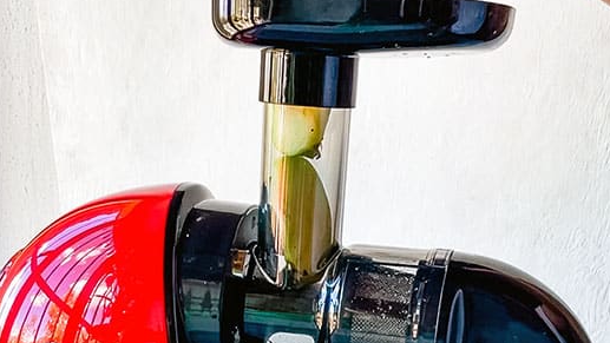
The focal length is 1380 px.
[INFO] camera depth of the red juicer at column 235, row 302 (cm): 82
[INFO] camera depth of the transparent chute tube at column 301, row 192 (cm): 82
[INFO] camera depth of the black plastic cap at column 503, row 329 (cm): 76
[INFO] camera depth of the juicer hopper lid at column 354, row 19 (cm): 73
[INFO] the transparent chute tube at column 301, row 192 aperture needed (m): 0.05
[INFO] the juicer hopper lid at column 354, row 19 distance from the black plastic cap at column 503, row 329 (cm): 19
